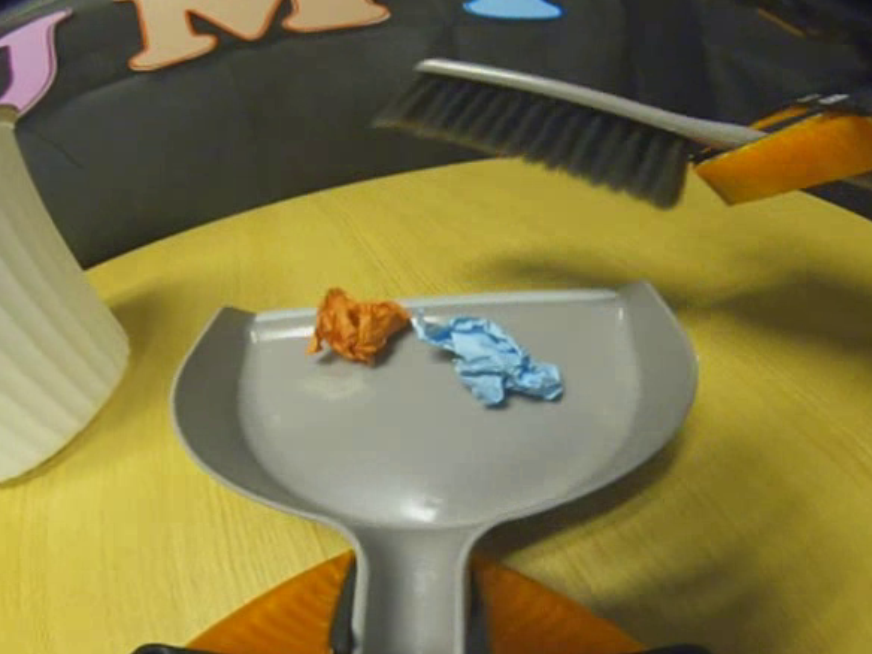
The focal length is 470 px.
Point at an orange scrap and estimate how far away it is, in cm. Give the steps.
Position in the image: (354, 323)
Edges: (316, 319), (396, 336)
Size in pixels = sqrt((396 - 316)**2 + (336 - 319)**2) = 82 px
Actual size ~ 4.0 cm
Distance = focal length * actual size / size in pixels = 470 * 4.0 / 82 = 22.9 cm
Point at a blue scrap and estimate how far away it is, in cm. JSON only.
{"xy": [500, 360], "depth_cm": 20.0}
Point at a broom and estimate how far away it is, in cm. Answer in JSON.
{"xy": [544, 130], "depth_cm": 16.4}
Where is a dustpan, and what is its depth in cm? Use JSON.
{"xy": [426, 408], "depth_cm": 20.2}
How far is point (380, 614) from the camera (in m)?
0.113
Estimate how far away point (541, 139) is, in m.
0.166
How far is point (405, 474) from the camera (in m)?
0.182
